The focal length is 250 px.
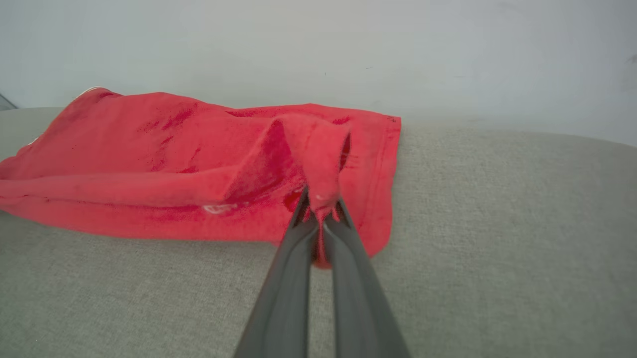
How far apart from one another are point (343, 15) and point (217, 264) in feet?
1.15

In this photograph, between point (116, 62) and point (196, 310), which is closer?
point (196, 310)

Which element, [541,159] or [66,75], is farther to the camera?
[66,75]

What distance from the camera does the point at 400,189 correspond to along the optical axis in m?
0.22

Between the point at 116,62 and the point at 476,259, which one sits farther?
the point at 116,62

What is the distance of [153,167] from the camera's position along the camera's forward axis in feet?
0.82

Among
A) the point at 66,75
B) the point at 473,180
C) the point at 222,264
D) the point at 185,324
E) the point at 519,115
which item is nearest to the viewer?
the point at 185,324

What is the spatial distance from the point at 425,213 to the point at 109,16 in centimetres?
54.9

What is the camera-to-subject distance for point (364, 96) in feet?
1.41

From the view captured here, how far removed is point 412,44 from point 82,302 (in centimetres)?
46.1

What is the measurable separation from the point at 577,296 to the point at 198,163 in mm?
332

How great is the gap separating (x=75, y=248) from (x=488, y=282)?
32.5 cm

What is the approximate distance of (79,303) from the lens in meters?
0.17

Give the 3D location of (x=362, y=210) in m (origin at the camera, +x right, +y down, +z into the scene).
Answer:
(0.038, 0.029, 0.205)

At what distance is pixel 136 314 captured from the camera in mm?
161

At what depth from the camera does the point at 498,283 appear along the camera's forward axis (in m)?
0.17

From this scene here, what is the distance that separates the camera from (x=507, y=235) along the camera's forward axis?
0.615 feet

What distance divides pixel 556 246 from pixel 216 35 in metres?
0.49

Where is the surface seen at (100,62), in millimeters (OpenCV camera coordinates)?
(-415, -217, 447)

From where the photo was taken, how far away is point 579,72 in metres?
0.34

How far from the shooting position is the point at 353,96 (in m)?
0.43

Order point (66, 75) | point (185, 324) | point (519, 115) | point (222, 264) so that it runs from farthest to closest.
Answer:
point (66, 75), point (519, 115), point (222, 264), point (185, 324)

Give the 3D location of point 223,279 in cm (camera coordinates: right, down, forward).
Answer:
(-6.8, 7.4, 17.4)
